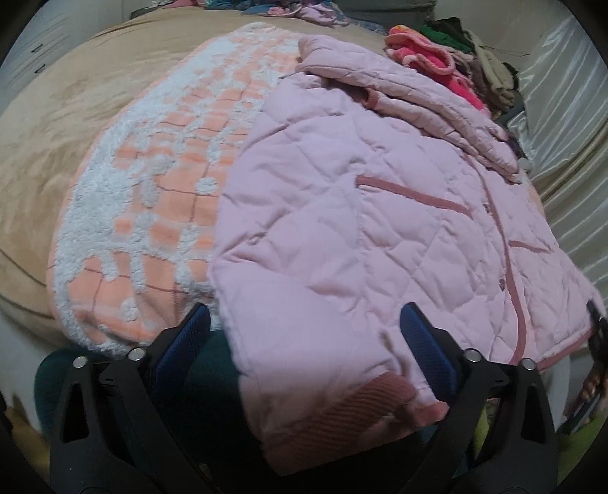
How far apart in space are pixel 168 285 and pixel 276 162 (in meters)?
0.112

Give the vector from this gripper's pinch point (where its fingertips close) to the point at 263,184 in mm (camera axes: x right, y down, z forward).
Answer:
(-26, -72, 18)

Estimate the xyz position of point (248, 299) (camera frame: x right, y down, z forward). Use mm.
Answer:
(-22, 23, 89)

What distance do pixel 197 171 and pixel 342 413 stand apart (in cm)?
18.6

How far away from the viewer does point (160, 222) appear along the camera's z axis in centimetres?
14.5

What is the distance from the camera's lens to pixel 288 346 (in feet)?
0.228

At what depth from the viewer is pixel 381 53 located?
0.685 metres

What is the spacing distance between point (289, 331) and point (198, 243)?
0.103m

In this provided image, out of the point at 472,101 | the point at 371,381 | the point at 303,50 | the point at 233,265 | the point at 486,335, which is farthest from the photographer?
the point at 472,101

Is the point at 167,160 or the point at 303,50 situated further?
the point at 303,50

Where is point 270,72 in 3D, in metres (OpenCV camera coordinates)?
(-0.052, -0.266, 0.295)

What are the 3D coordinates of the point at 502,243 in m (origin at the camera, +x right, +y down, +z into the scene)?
(0.245, 0.002, 0.211)

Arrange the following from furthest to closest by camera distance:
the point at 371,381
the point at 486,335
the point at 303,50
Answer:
the point at 303,50, the point at 486,335, the point at 371,381

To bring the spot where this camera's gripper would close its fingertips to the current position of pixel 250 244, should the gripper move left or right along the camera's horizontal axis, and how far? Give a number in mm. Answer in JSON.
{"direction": "left", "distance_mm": 28}

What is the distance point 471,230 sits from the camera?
19.2 cm

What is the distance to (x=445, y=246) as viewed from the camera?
172 mm

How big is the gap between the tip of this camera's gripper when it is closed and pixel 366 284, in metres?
0.042

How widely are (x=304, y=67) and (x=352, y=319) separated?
0.301m

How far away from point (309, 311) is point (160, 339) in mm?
61

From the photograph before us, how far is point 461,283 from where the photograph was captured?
163 mm

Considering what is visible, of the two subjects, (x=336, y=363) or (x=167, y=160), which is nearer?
(x=336, y=363)

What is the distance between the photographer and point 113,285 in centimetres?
12.3

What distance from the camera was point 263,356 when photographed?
67 mm

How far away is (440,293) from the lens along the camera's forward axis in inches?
6.03

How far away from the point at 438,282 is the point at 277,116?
193 mm

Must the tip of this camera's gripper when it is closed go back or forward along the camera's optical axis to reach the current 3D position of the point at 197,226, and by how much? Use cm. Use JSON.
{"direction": "forward", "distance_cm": 2.2}

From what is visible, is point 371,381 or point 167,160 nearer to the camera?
point 371,381
